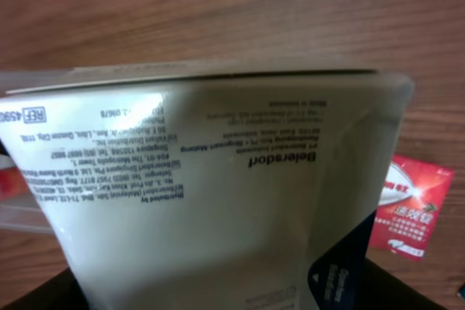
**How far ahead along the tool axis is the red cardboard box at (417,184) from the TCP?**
13.9cm

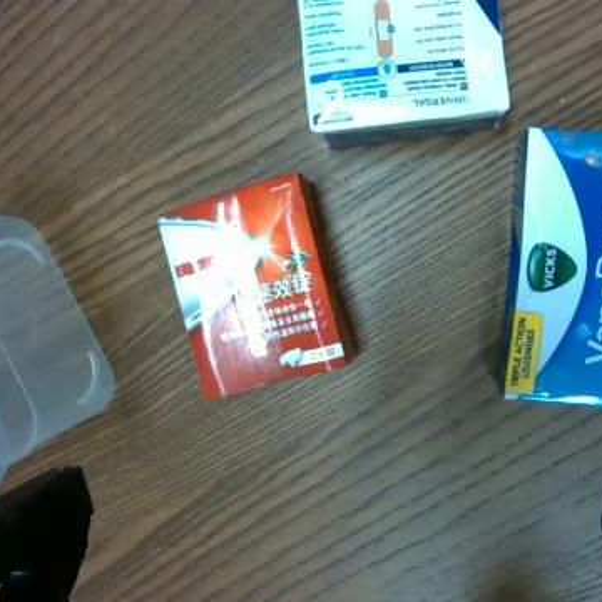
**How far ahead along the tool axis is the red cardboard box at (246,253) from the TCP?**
15.2cm

